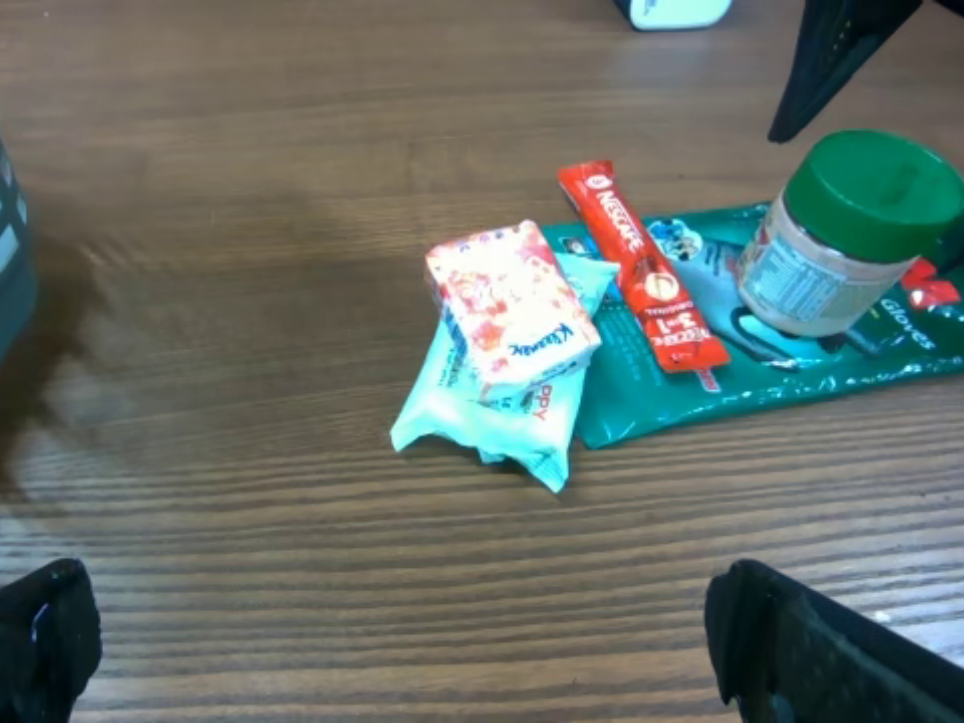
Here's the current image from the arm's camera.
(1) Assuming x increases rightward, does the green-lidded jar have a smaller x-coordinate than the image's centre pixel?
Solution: No.
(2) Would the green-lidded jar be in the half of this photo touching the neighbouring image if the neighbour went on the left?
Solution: No.
